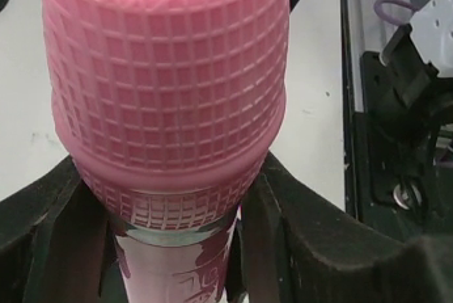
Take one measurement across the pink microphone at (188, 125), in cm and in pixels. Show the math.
True size ≈ 4.0 cm
Opposite edges: (55, 125), (279, 125)
Apparent size = 279 - 55 = 224 px
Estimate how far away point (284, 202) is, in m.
0.094
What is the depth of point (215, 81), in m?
0.075
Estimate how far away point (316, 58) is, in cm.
63.3
